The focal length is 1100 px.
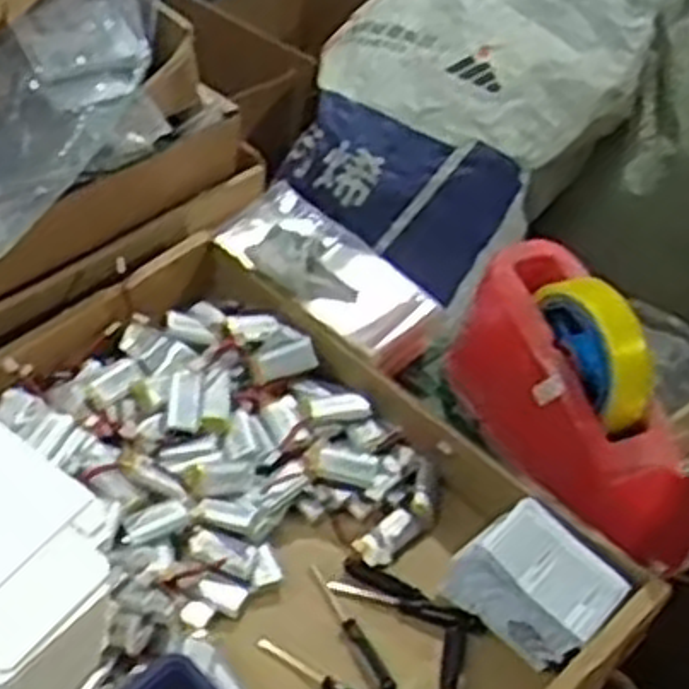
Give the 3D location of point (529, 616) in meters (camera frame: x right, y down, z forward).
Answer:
(0.099, 0.147, 0.602)

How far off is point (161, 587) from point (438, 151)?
35.09 inches

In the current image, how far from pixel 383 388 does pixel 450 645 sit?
0.16 metres

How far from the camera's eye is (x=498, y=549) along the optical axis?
1.972ft

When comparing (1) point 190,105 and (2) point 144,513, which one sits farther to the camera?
(1) point 190,105

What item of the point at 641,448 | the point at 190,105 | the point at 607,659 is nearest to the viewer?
the point at 607,659

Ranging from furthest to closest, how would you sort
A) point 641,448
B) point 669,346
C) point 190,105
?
point 669,346
point 190,105
point 641,448

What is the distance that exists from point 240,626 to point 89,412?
6.02 inches

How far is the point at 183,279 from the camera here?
74.7 cm

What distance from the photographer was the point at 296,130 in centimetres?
153.5

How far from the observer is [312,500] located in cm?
66.6

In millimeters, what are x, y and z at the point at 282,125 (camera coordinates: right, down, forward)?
(-87, -306, 1539)

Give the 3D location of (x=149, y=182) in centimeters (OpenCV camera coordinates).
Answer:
(-13.9, -11.5, 77.1)

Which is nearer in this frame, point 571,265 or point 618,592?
point 618,592

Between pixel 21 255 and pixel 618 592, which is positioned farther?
pixel 21 255

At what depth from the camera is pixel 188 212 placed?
77.8cm

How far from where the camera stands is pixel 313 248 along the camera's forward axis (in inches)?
29.16

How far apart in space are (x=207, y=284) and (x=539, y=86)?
757 mm

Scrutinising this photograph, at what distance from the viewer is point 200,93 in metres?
0.77

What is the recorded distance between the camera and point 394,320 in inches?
30.75

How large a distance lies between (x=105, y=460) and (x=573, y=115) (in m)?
0.92

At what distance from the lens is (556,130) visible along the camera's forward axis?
1.39m

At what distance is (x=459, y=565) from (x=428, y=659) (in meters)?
0.06
